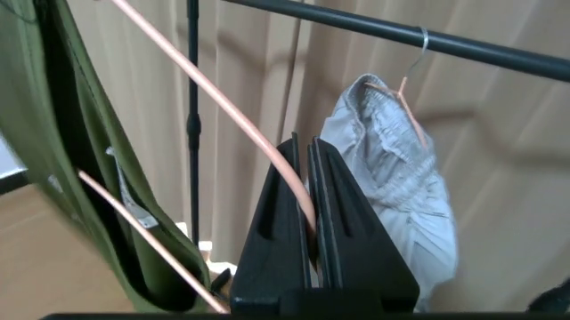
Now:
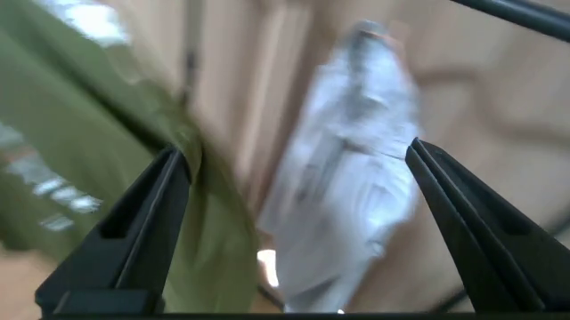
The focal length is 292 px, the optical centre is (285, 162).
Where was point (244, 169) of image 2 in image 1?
hidden
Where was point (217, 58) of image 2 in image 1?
[220, 124]
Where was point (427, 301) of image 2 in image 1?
out of view
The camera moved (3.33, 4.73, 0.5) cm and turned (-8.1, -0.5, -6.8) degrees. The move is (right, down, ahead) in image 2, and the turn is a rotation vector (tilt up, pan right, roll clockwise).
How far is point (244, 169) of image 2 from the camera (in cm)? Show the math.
Match in image 1: hidden, so can't triangulate
Estimated depth ≈ 106.7 cm
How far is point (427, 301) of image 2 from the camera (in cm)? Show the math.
Match in image 1: out of view, so can't triangulate
Estimated depth ≈ 81.3 cm
